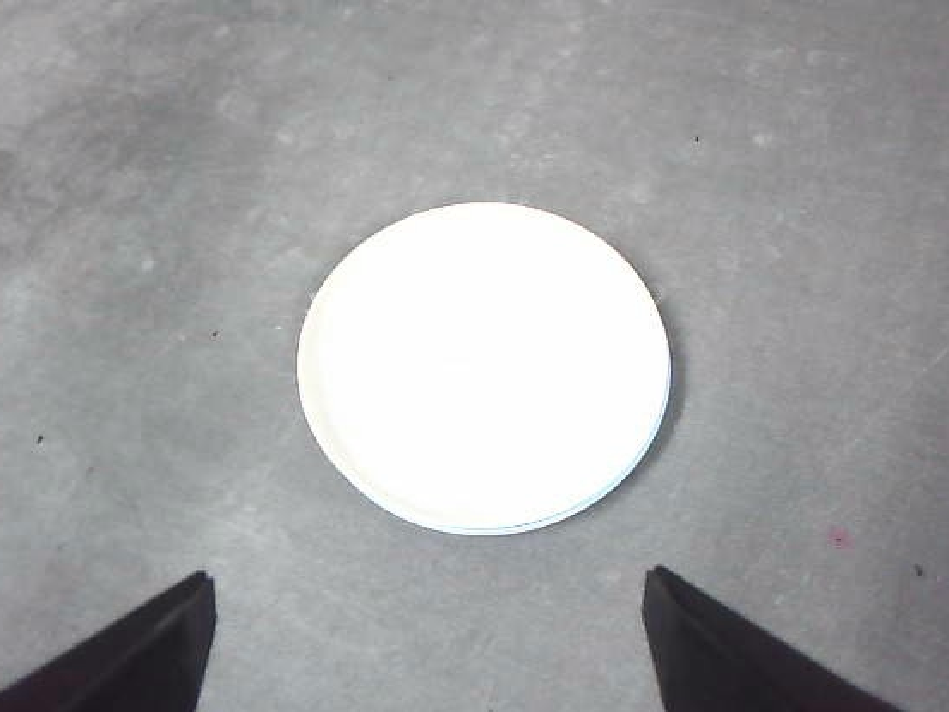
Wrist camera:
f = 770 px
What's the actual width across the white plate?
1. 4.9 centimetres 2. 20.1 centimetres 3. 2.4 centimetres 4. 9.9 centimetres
2
